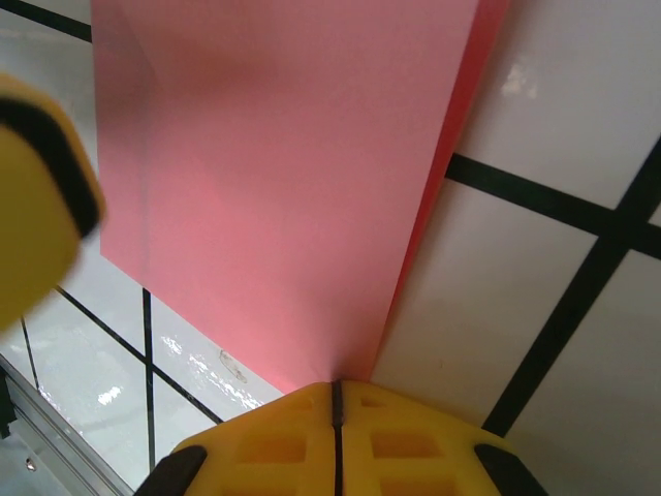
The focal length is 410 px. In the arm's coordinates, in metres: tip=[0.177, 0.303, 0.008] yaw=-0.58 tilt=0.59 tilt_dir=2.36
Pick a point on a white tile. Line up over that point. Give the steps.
White tile: pixel (497, 264)
Where the gripper would land: (341, 400)
Gap right in the picture ≈ 0.030 m
Gap up in the picture ≈ 0.040 m
Picture right, in the arm's axes = (cos(yaw), sin(yaw)) = (cos(-0.58), sin(-0.58)) = (0.836, -0.548)
Picture up, in the arm's axes = (-sin(yaw), cos(yaw)) = (0.548, 0.836)
Move = gap right × picture right + gap up × picture up = 0.030 × (0.836, -0.548) + 0.040 × (0.548, 0.836) = (0.047, 0.017) m
Goal = tip + move = (0.177, 0.303) + (0.047, 0.017) = (0.224, 0.320) m
Distance to move = √(0.047² + 0.017²) = 0.050 m
Lined up to begin with (within 0.02 m)? 0.050 ≥ 0.02, so no
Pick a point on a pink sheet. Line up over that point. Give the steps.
Pink sheet: pixel (270, 129)
Where the gripper would land: (341, 400)
Gap right in the picture ≈ -0.013 m
Gap up in the picture ≈ 0.060 m
Picture right, in the arm's axes = (cos(yaw), sin(yaw)) = (cos(-0.58), sin(-0.58)) = (0.836, -0.548)
Picture up, in the arm's axes = (-sin(yaw), cos(yaw)) = (0.548, 0.836)
Move = gap right × picture right + gap up × picture up = -0.013 × (0.836, -0.548) + 0.060 × (0.548, 0.836) = (0.022, 0.057) m
Goal = tip + move = (0.177, 0.303) + (0.022, 0.057) = (0.199, 0.360) m
Distance to move = √(0.022² + 0.057²) = 0.061 m
Lined up to begin with (within 0.02 m)? 0.061 ≥ 0.02, so no
